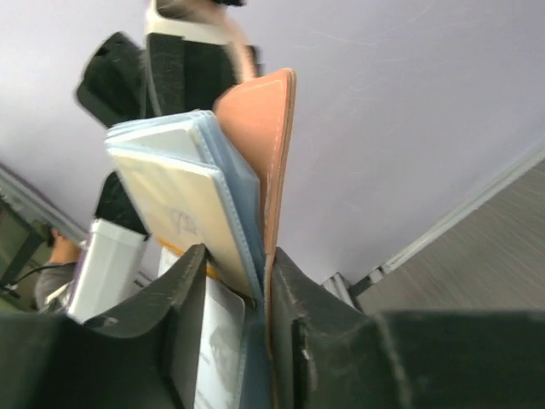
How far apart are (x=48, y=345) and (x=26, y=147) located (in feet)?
2.40

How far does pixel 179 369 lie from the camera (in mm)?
75

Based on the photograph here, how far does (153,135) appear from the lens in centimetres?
13.3

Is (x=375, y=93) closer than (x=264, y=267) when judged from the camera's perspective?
No

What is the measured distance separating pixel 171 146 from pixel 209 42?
5.24 inches

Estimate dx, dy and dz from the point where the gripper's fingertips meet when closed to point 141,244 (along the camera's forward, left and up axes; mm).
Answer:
(200, 112, -19)

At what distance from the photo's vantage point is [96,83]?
0.29 meters

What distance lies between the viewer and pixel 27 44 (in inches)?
21.70

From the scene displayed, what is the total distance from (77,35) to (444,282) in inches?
27.25

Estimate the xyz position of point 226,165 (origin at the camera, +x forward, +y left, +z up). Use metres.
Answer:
(0.127, 0.016, 0.013)

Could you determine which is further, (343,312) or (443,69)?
(443,69)

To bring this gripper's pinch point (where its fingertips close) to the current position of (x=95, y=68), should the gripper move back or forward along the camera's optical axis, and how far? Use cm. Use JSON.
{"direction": "forward", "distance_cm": 13.5}

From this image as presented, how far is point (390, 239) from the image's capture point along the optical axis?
30.71 inches

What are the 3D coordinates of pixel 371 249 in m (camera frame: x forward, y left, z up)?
(0.781, -0.204, -0.093)

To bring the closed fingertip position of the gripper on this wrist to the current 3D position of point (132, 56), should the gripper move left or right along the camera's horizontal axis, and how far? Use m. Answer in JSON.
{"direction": "left", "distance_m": 0.099}

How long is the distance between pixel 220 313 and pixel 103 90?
0.24 metres

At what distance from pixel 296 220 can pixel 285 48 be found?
31.8 centimetres

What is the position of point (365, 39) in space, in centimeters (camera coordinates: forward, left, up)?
(61.6, -15.1, 26.9)

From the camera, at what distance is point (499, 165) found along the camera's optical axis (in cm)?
73.4

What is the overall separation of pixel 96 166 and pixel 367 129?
493 millimetres

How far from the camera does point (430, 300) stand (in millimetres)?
592

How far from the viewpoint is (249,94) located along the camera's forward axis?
5.45 inches

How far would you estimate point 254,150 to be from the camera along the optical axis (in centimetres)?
13.9

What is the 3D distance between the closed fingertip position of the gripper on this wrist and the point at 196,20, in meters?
0.17

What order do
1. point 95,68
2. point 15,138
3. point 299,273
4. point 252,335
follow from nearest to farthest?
point 299,273
point 252,335
point 95,68
point 15,138

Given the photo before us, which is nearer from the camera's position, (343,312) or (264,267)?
(343,312)

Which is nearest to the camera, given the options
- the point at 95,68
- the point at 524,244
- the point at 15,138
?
the point at 95,68
